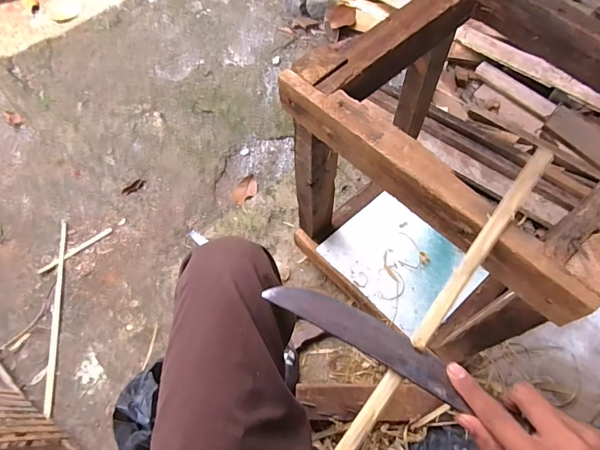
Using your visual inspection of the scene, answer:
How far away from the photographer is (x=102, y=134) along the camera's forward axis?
1.236 meters

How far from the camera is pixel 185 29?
4.793ft

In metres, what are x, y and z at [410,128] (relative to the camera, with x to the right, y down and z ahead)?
(0.219, -0.190, 0.796)

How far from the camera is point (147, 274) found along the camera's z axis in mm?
1003

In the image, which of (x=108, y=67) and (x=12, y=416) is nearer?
(x=12, y=416)

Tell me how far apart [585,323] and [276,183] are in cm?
79.3

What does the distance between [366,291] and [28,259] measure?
0.852 meters

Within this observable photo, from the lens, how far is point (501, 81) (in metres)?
1.144

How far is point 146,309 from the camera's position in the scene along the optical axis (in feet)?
3.132

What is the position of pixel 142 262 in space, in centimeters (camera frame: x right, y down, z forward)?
(-39.1, 9.6, 101.4)

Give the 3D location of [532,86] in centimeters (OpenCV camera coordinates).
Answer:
(64.0, -37.8, 110.3)

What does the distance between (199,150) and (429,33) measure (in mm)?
796

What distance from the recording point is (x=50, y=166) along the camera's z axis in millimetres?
1184

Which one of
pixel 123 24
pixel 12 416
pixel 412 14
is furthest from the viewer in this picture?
pixel 123 24

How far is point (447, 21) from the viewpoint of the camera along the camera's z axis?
553 millimetres

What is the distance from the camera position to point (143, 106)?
1279 mm

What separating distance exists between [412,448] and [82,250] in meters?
0.896

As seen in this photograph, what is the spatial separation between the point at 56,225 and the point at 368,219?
81.3 cm

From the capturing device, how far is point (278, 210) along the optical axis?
3.470 feet

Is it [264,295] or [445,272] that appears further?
[445,272]

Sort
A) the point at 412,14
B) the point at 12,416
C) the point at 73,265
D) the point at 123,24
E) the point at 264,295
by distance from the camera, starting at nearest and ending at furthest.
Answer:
the point at 264,295
the point at 412,14
the point at 12,416
the point at 73,265
the point at 123,24

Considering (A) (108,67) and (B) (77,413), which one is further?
(A) (108,67)

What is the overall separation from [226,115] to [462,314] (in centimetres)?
88.3
